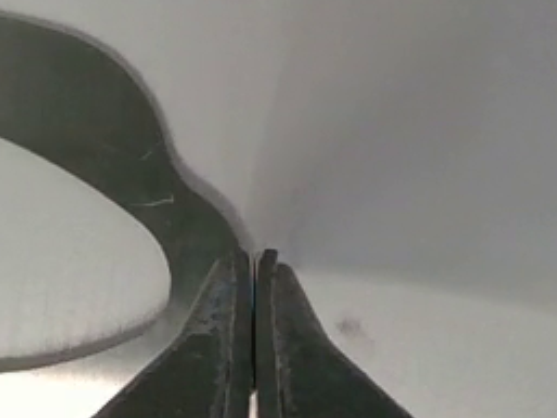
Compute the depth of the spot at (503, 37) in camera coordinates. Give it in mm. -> 141 mm
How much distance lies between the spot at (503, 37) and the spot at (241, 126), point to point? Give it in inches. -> 1.7 in
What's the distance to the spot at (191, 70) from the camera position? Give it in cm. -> 15.2 cm
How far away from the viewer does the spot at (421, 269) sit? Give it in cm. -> 15.4 cm
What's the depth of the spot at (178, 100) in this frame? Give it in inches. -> 6.0 in
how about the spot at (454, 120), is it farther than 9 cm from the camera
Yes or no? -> yes
